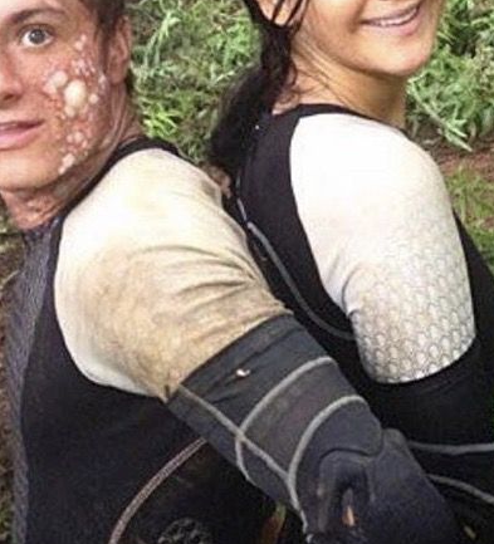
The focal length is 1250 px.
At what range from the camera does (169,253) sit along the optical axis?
112 centimetres

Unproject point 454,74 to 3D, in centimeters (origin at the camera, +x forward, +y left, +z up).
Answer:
(592, -99, 94)

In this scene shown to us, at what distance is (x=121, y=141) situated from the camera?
52.4 inches

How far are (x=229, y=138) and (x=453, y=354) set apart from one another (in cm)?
42

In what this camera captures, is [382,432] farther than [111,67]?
No

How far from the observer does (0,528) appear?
3698 millimetres

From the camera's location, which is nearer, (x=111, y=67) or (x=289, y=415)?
(x=289, y=415)

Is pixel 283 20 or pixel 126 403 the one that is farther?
pixel 283 20

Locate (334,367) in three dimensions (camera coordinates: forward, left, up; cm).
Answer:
(111, -8, -8)

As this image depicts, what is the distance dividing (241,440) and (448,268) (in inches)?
11.7

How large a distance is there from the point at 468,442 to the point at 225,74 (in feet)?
17.5

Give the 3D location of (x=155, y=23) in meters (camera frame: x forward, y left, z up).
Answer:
(7.60, 0.56, 1.52)

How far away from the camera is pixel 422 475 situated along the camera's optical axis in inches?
43.8

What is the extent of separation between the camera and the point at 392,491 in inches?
42.6

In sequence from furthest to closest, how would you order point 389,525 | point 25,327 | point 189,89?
point 189,89, point 25,327, point 389,525

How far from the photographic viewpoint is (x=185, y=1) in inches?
315

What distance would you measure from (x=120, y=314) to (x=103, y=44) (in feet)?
1.19

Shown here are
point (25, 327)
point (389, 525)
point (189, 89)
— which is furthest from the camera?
point (189, 89)

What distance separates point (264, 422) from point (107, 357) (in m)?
0.17

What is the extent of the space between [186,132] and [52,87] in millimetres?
4728

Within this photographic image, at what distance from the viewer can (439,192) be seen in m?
1.26

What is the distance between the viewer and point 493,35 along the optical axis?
19.9ft

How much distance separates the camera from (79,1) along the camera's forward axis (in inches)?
50.8
